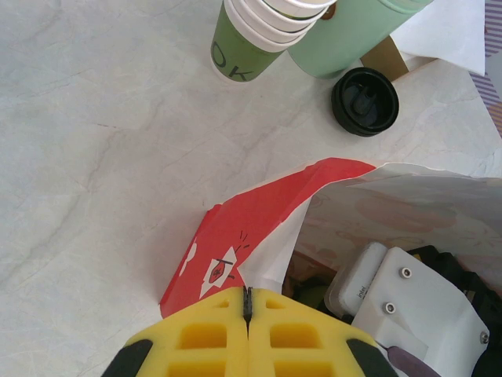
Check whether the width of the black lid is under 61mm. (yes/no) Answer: no
